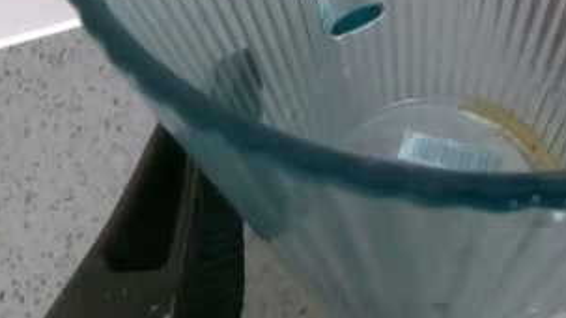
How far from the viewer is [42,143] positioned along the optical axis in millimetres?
304

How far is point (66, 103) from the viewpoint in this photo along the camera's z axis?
31.1cm

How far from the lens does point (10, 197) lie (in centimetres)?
29.4

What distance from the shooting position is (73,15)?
13.04 inches

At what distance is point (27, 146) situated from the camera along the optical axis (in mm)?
305

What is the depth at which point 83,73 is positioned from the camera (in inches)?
12.51

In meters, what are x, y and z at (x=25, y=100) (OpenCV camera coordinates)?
(-0.123, -0.030, 0.318)

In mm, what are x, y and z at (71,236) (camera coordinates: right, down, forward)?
(-87, 32, 278)

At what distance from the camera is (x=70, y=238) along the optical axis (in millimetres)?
278

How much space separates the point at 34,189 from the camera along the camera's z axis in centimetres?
29.3

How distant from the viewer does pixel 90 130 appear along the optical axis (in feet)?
0.988

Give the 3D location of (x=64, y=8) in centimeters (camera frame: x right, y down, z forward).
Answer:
(-11.0, -7.8, 32.6)
